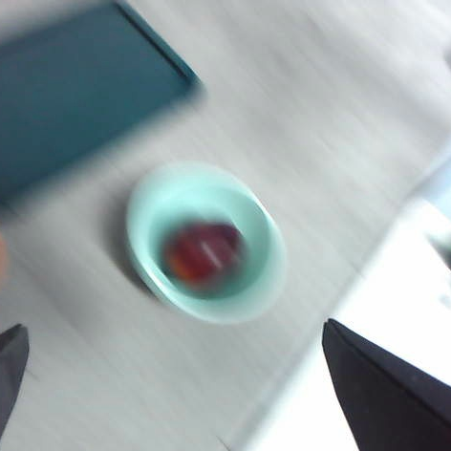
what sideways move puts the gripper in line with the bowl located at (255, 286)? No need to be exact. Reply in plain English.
It's 6 cm right.

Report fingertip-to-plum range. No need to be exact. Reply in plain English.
It's 21 cm.

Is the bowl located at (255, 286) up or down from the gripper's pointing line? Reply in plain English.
Move the gripper down.

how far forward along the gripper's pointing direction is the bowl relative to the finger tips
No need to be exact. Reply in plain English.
The bowl: 20 cm.

